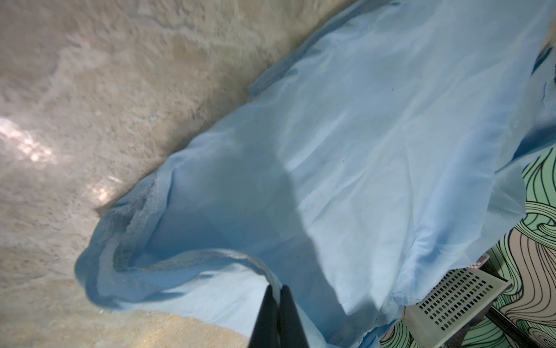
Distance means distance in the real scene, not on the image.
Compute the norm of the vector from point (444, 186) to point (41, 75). 13.8 inches
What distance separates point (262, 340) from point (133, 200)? 3.5 inches
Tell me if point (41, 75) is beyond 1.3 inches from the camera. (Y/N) Y
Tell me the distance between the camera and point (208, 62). 3.6 inches
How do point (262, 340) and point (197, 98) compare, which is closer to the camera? point (262, 340)
